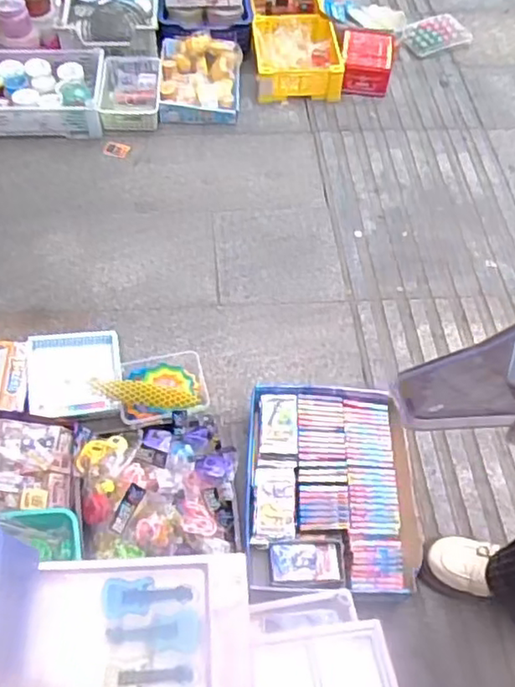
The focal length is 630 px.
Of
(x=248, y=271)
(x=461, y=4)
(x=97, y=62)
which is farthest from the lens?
(x=461, y=4)

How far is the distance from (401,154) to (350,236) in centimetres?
32.7

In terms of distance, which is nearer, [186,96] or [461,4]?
[186,96]

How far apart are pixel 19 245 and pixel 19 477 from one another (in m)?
0.611

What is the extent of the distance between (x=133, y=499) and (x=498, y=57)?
1710 mm

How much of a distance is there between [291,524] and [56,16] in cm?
150.0

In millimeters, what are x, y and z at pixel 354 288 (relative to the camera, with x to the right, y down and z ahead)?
(223, -126, 1469)

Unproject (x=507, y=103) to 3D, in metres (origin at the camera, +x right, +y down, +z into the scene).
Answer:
(0.716, -0.689, 1.846)

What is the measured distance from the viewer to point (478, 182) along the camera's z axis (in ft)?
5.509

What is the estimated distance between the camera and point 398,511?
1.129 meters

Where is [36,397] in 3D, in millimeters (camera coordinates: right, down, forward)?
(-430, 105, 1224)

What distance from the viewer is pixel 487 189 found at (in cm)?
166.9

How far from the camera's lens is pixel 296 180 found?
1639mm

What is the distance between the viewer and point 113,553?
1048 millimetres

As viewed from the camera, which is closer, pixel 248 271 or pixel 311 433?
pixel 311 433

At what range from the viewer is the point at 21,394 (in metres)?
1.226

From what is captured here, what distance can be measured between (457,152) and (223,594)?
1445 millimetres

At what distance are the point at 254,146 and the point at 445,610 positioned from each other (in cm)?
120.9

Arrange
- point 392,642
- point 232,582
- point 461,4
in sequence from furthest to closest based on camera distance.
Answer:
point 461,4, point 392,642, point 232,582

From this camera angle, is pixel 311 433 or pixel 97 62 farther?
pixel 97 62

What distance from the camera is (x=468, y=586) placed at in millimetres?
1080

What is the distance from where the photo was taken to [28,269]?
143.5 centimetres

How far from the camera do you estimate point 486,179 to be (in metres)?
1.687
